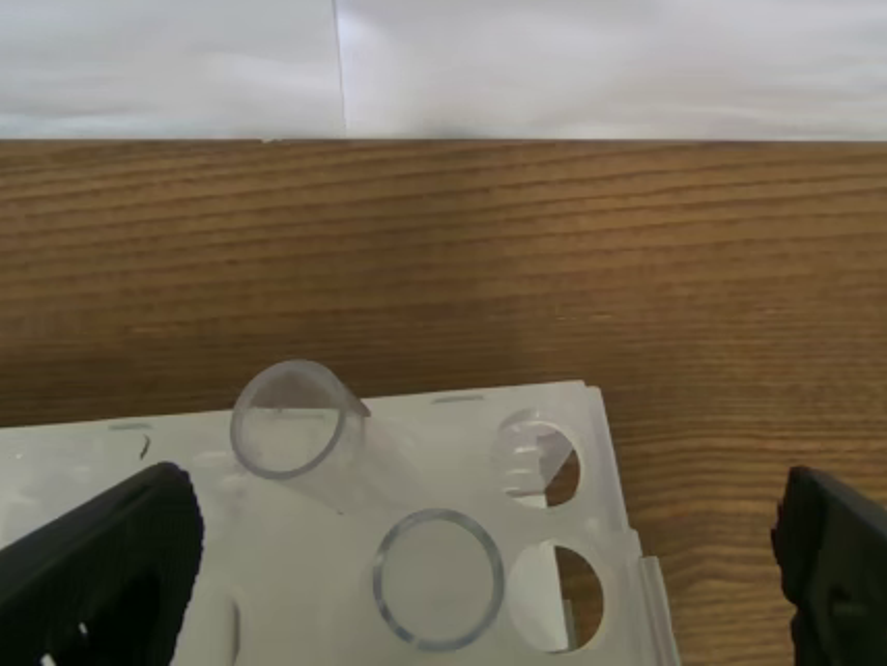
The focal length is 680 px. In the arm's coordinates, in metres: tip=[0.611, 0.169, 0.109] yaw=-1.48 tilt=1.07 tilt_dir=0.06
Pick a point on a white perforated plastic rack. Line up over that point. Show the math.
White perforated plastic rack: at (380, 565)
Spot straight below the gripper: (475, 552)
Error right in the image ≈ -0.017 m
Error up in the image ≈ -0.002 m
Image right, in the arm's axes = (cos(yaw), sin(yaw)) = (cos(-1.48), sin(-1.48)) = (0.091, -0.996)
Image up, in the arm's axes = (-sin(yaw), cos(yaw)) = (0.996, 0.091)
Move = error right × image right + error up × image up = -0.017 × (0.091, -0.996) + (-0.002) × (0.996, 0.091) = (-0.004, 0.017) m
New position = tip + move = (0.611, 0.169) + (-0.004, 0.017) = (0.607, 0.186) m
Distance to move = √((-0.004)² + 0.017²) = 0.017 m
Already lined up (within 0.02 m)? 0.017 < 0.02, so yes
